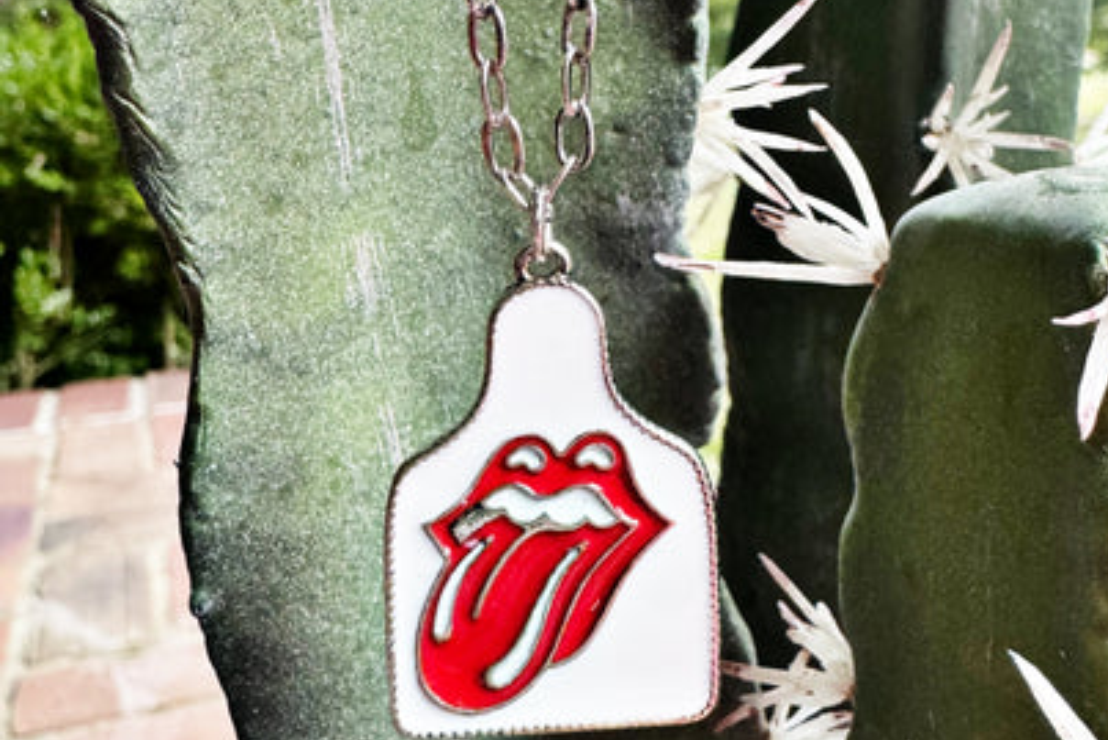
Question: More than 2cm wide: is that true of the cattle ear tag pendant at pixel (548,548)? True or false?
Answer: True.

